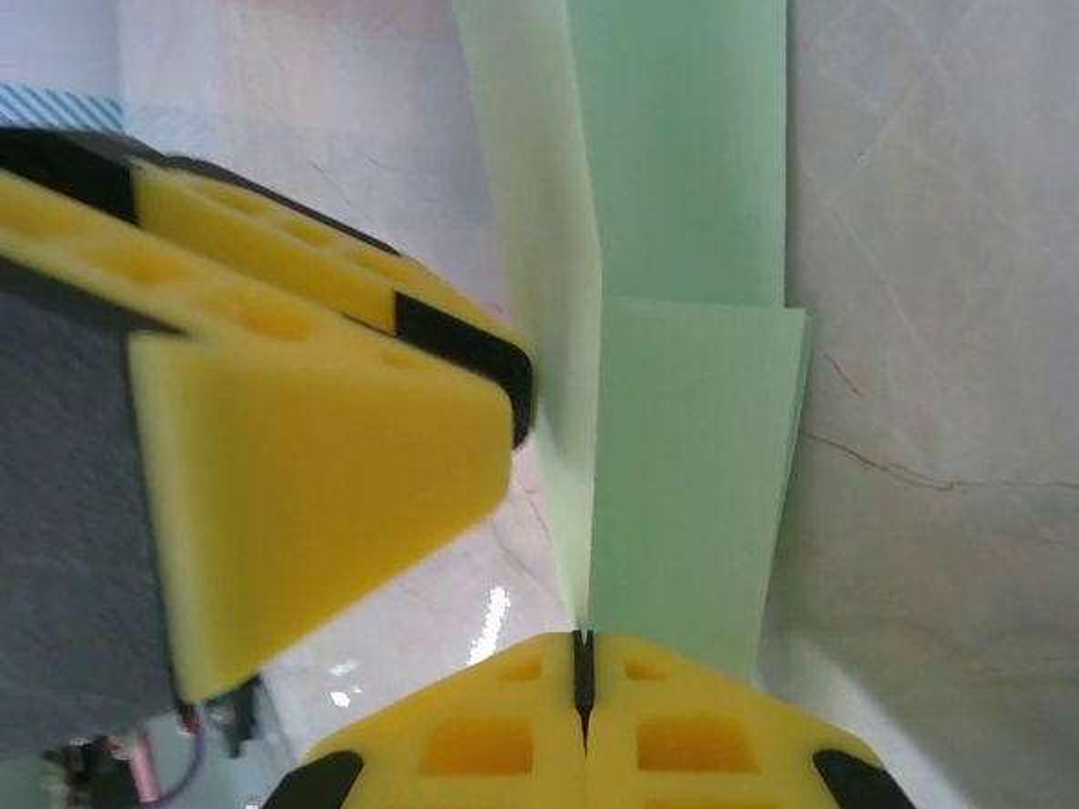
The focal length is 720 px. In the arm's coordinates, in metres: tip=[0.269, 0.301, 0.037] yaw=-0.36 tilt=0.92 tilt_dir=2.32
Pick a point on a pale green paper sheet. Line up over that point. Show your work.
Pale green paper sheet: at (629, 82)
Going straight down, the gripper lands at: (688, 632)
Gap right in the image ≈ -0.016 m
Gap up in the image ≈ 0.084 m
Image right, in the arm's axes = (cos(yaw), sin(yaw)) = (cos(-0.36), sin(-0.36)) = (0.936, -0.352)
Image up, in the arm's axes = (-sin(yaw), cos(yaw)) = (0.352, 0.936)
Move = gap right × image right + gap up × image up = -0.016 × (0.936, -0.352) + 0.084 × (0.352, 0.936) = (0.015, 0.084) m
Goal = tip + move = (0.269, 0.301) + (0.015, 0.084) = (0.284, 0.385) m
Distance to move = √(0.015² + 0.084²) = 0.085 m
Lined up before moving (within 0.02 m)? 0.085 ≥ 0.02, so no
